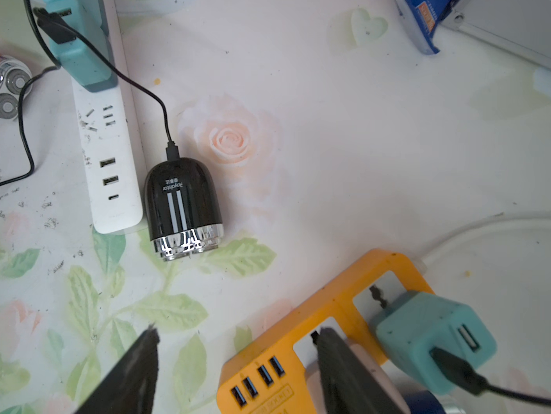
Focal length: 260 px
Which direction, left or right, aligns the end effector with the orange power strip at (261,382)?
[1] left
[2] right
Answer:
2
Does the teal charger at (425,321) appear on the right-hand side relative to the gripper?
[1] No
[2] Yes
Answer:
2
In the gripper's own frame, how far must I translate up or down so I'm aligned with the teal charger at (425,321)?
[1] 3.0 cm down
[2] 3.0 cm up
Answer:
1
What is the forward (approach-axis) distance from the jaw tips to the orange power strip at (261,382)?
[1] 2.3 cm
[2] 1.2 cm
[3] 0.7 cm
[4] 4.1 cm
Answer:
4
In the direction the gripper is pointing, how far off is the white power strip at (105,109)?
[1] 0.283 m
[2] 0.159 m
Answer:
2
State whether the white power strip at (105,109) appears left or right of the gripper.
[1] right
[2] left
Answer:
2
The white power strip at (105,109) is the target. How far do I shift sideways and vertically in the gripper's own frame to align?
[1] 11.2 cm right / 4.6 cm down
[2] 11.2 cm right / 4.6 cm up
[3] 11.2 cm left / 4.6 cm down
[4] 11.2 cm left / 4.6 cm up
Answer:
4
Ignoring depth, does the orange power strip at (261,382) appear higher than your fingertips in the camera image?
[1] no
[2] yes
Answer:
1
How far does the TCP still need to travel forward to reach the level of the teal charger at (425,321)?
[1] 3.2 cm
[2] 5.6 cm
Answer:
1
